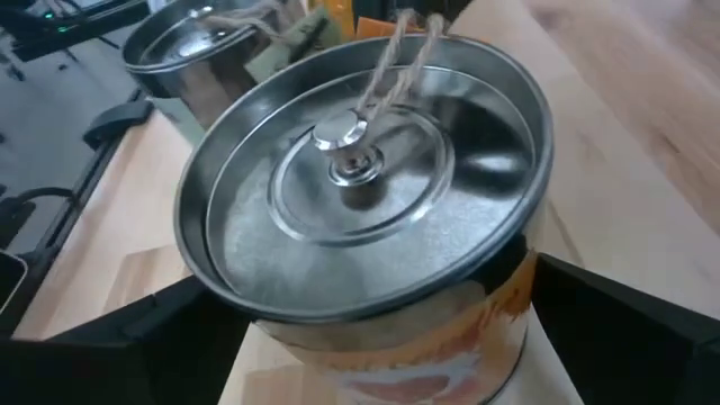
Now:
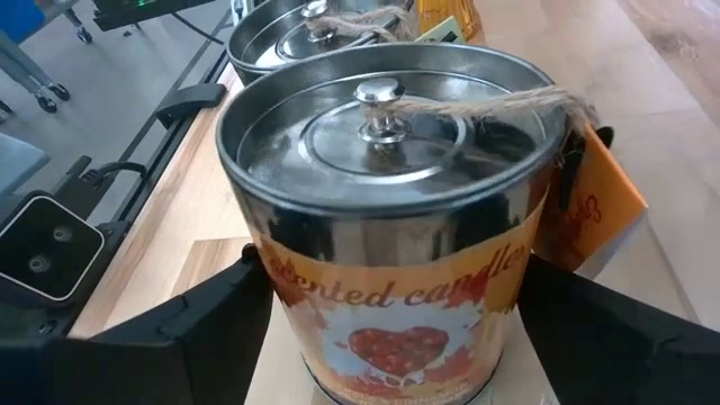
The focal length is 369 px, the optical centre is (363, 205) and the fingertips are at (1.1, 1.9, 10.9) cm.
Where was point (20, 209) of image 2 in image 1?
out of view
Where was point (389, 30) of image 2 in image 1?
[266, 21]
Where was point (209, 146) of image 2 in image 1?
[139, 163]
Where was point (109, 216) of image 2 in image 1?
[33, 244]
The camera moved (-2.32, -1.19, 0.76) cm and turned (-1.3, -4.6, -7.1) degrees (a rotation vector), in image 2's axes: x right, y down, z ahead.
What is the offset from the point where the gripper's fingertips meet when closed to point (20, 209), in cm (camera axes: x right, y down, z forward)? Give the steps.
Same point in image 1: out of view, so can't triangulate
Depth: about 17.3 cm
Right of the camera: about -16.3 cm
Down from the camera: about 0.2 cm
Offset = (right, down, depth) - fingertips = (-16.3, 0.2, 17.3) - (1.1, 1.9, 10.9) = (-17.4, -1.7, 6.4) cm
If I closed now, would that point be between the fingertips? no
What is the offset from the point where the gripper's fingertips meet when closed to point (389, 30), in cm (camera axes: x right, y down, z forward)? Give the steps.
Same point in image 1: (266, 21)
Lens distortion: small
Corrected for the turn = (266, 21) rotated by (1.3, 4.6, 7.1) degrees = (320, 5)
Parallax in x = 320 - 389 = -69 px
Pixels from centre = 320 - 363 = -43 px
Depth = (focal length * move right - pixels from centre * move ahead) / parallax = (369 * (-2.32) - (-43) * 0.76) / (-69) = (-856.08 - (-32.68)) / (-69) = -823.4 / (-69) = 11.9 cm
Right of the camera = (x - centre x) * depth / focal length = (389 - 363) * 11.9 / 369 = 0.8 cm
Down from the camera = (y - centre y) * depth / focal length = (30 - 205) * 11.9 / 369 = -5.6 cm
Offset = (right, down, depth) - fingertips = (0.8, -5.6, 11.9) - (1.1, 1.9, 10.9) = (-0.3, -7.5, 1.0) cm
If I closed now, would that point be between the fingertips? no
